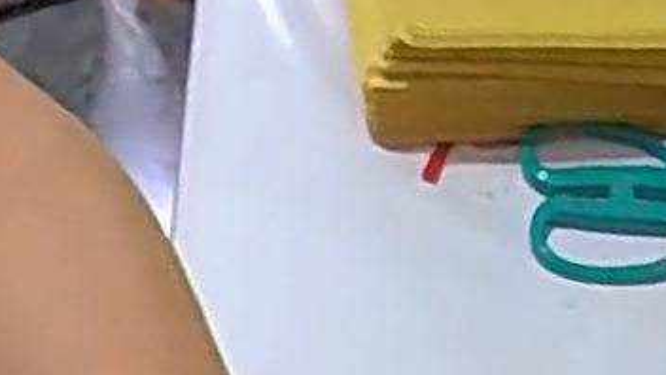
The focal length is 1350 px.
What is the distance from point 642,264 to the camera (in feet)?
1.76

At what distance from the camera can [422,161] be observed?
1.870ft

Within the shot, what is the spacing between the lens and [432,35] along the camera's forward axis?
20.66 inches

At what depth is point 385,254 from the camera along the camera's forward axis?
552 millimetres

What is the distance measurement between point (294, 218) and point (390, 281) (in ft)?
0.16

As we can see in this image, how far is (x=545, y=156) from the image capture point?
0.57m

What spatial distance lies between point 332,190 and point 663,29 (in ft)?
0.50

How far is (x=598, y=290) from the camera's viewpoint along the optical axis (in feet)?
1.74

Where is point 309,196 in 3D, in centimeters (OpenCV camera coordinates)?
(-1.0, 0.4, 57.1)

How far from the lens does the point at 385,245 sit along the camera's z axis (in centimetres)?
55.2

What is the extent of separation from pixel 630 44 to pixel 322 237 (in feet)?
0.49

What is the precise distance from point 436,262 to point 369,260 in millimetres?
28

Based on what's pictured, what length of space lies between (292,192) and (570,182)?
0.386 ft

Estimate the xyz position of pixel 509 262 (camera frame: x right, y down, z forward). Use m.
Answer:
(0.071, 0.030, 0.538)

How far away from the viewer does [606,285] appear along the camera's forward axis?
53.2 centimetres

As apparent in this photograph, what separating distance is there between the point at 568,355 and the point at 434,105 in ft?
0.38

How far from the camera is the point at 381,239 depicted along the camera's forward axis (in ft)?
1.81

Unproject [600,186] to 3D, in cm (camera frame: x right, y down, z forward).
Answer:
(11.3, 0.0, 56.4)
